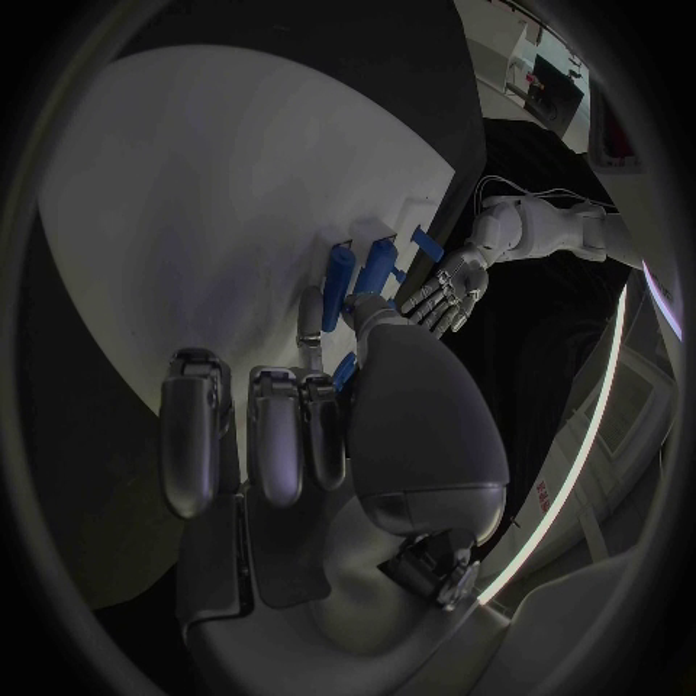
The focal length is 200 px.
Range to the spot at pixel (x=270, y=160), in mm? about 61 millimeters
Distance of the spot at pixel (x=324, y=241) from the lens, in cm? about 11.8 centimeters
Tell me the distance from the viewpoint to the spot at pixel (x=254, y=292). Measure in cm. about 9.9 centimeters
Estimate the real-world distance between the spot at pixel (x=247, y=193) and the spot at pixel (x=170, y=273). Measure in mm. about 39 millimeters
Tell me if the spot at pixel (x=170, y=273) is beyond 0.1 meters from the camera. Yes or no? no
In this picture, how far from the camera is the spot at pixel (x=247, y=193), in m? about 0.063 meters
